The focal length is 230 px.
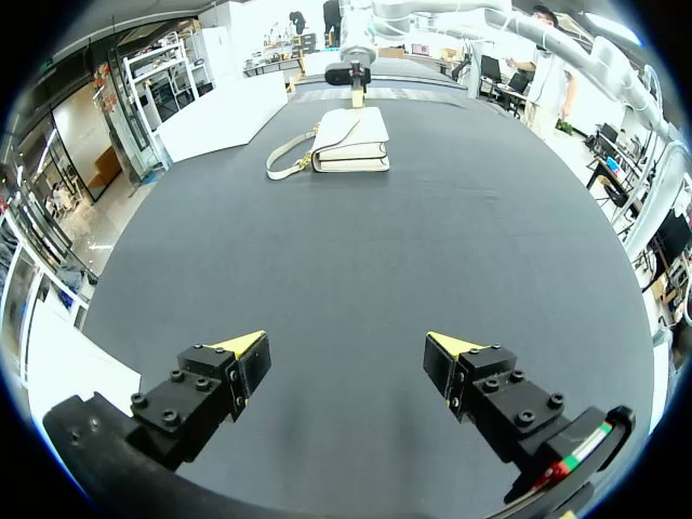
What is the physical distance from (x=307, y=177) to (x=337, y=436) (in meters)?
0.397

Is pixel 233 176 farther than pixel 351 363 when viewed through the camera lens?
Yes

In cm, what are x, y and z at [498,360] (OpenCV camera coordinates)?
(5.5, 3.7, 6.2)

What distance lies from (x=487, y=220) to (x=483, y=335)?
0.194 metres

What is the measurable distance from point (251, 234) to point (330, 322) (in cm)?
18.6

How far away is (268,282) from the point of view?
0.274 metres

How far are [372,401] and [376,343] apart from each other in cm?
6.2

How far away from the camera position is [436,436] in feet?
0.522

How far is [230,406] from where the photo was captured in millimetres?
66

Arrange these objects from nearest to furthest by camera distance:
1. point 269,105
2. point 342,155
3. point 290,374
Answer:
point 290,374 → point 342,155 → point 269,105

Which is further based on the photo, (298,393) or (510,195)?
(510,195)

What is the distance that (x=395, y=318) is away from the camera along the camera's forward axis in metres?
0.239

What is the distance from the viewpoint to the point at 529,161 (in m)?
0.437

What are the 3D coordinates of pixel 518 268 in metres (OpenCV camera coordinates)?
(0.247, 0.015, 0.259)

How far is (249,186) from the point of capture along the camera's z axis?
0.403m

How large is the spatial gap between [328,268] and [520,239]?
306mm

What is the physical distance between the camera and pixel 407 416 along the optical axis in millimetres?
176

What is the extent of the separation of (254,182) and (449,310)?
1.319ft

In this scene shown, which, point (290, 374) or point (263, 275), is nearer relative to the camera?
point (290, 374)

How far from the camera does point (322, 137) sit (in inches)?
15.48

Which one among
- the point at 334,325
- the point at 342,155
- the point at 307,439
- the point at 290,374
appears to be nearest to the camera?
the point at 307,439

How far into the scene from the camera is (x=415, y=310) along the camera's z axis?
0.794ft

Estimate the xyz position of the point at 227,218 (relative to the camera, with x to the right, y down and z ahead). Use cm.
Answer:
(-20.2, -6.7, 35.2)
